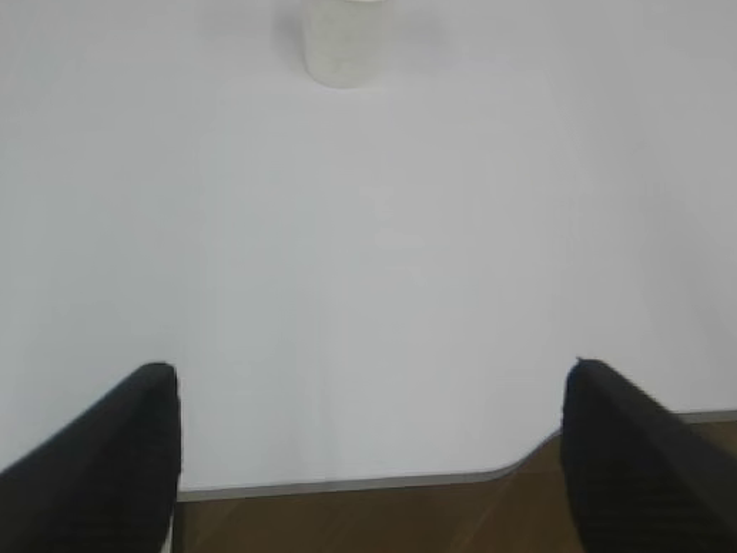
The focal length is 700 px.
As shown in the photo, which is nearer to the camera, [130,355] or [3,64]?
[130,355]

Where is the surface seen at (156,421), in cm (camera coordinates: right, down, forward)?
(-3.1, 2.1, 10.5)

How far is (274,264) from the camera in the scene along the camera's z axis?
1.344 feet

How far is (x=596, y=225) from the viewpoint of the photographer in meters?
0.454

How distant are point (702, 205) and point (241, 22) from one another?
1.169 feet

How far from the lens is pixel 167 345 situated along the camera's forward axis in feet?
1.222

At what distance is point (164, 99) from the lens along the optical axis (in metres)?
0.472

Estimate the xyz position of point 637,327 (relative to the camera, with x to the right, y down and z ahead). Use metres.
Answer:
(0.157, 0.029, 0.415)

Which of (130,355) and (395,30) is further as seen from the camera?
(395,30)

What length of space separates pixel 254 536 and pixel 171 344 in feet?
2.262

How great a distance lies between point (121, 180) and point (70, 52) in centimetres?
12.7

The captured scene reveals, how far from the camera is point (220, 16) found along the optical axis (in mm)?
526

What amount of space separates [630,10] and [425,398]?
40.7cm

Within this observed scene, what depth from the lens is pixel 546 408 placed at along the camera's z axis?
380 mm

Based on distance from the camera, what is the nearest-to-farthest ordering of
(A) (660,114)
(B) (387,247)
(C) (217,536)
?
(B) (387,247)
(A) (660,114)
(C) (217,536)

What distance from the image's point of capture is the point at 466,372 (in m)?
0.386

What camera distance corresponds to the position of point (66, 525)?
78 millimetres

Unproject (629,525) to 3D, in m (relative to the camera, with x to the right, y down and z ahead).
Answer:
(0.033, 0.032, 0.094)

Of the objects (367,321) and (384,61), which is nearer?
(367,321)

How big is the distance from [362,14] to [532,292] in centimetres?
20.4

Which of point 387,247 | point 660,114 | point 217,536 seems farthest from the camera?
point 217,536

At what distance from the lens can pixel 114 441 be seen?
91 mm

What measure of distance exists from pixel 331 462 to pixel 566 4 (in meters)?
0.436
